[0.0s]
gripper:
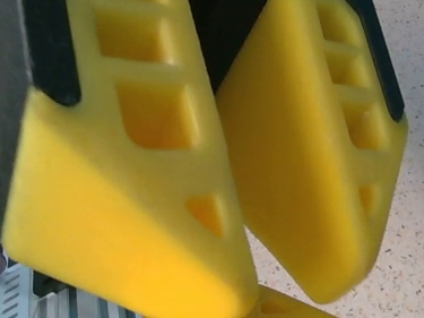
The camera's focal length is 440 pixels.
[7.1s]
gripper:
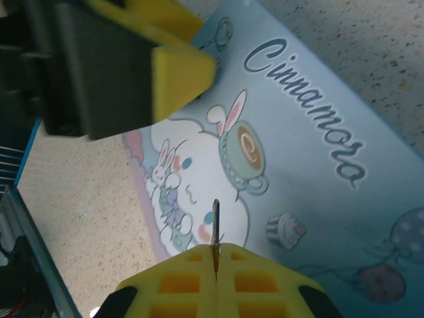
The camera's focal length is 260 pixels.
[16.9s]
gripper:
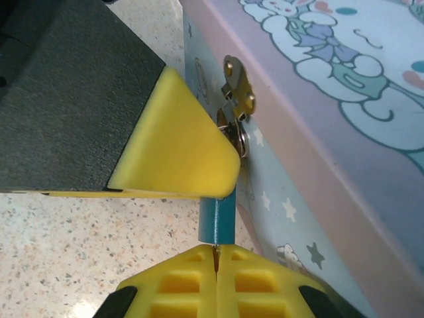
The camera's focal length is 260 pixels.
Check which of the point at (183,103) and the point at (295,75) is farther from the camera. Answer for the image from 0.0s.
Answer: My answer is the point at (295,75).
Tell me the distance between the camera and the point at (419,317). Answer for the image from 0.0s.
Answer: It's 27.6 centimeters away.
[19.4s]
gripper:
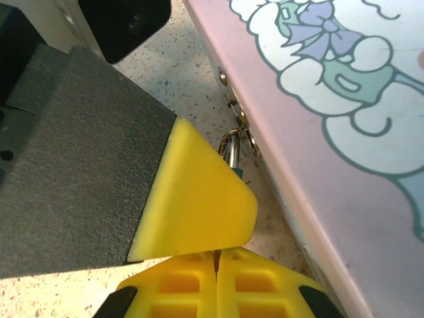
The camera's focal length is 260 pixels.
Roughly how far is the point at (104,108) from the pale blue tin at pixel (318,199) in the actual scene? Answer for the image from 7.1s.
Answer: Around 9.6 centimeters.
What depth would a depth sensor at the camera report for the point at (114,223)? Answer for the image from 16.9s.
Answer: Roughly 17.3 centimeters.
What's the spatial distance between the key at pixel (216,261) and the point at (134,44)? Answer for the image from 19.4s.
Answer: About 10.2 centimeters apart.
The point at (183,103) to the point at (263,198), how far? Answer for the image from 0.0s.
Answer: Roughly 3.9 centimeters.
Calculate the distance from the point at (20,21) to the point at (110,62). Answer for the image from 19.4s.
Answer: Approximately 5.2 centimeters.
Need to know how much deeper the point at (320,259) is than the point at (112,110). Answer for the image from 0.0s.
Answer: 2.5 centimeters.
